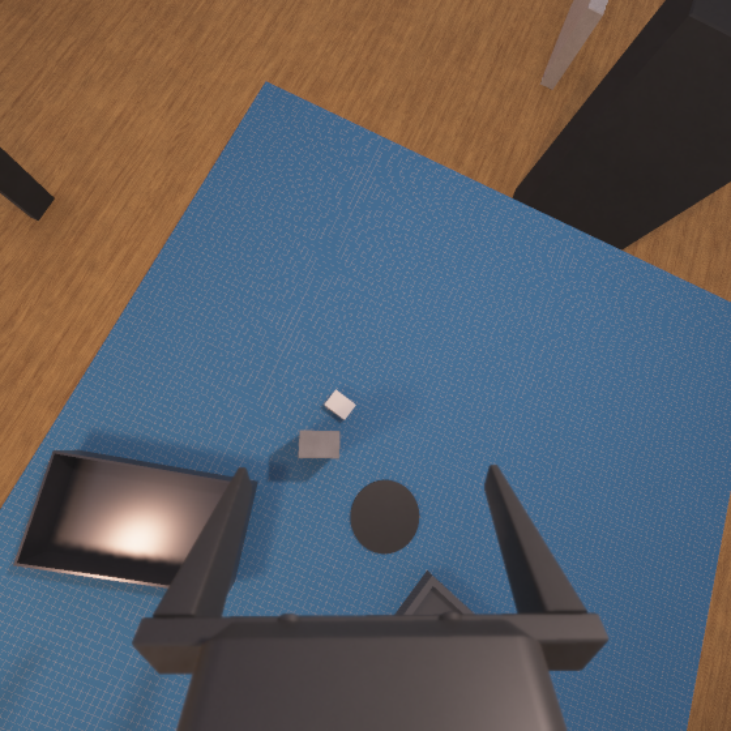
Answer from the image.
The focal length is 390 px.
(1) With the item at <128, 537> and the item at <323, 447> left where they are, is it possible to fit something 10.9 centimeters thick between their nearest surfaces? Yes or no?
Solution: no
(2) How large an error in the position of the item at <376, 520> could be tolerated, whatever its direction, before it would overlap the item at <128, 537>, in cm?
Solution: 13.3 centimeters
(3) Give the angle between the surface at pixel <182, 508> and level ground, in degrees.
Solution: 0 deg
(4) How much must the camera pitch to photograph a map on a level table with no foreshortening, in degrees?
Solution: 13 deg
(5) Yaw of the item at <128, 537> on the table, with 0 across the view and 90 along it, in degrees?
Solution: 10 deg
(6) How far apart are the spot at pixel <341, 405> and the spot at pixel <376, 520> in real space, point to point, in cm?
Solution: 16.6 centimeters
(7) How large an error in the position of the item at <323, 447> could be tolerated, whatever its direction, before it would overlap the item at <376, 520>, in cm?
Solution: 6.0 centimeters
